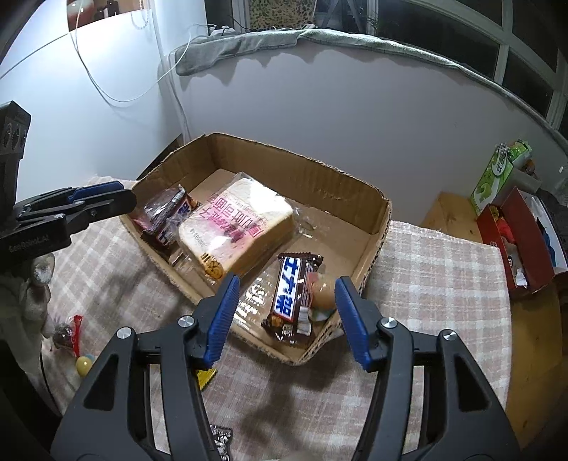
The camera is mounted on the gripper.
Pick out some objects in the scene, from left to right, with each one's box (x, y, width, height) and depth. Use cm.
1. cardboard box: [121, 134, 271, 231], 23.1 cm
2. brown chocolate bar: [138, 185, 62, 67], 20.4 cm
3. grey cloth: [173, 29, 395, 126], 47.3 cm
4. packaged bread: [178, 173, 117, 108], 20.2 cm
5. brown chocolate bar: [262, 252, 61, 91], 15.8 cm
6. brown egg: [310, 274, 26, 37], 17.0 cm

